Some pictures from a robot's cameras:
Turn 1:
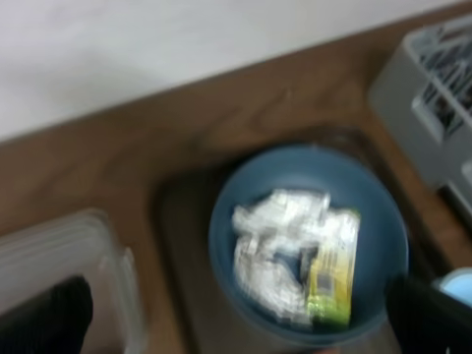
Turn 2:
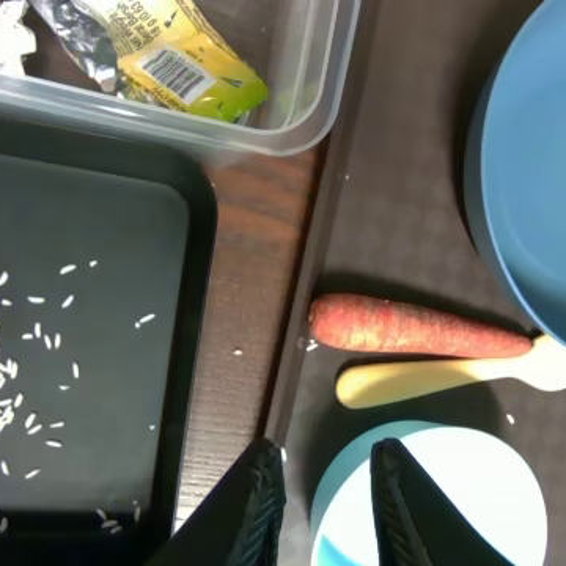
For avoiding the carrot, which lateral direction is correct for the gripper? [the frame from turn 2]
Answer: left
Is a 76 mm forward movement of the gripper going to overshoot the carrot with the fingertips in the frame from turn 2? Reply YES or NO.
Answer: NO
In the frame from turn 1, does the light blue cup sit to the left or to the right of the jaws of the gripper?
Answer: right
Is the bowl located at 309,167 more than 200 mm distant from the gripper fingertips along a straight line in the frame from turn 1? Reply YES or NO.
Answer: YES
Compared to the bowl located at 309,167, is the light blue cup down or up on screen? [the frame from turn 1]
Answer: down
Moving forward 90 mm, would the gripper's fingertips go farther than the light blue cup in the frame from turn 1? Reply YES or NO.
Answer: NO
